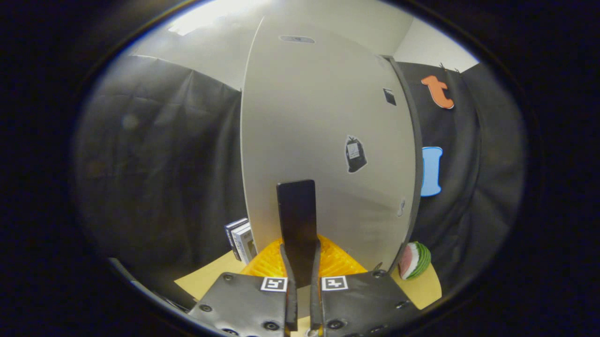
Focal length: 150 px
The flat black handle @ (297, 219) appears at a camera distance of 12.6 centimetres.
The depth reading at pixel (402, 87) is 22.9 centimetres.
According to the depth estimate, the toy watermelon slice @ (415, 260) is 39.1 centimetres from the camera.
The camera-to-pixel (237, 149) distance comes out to 94.7 centimetres.
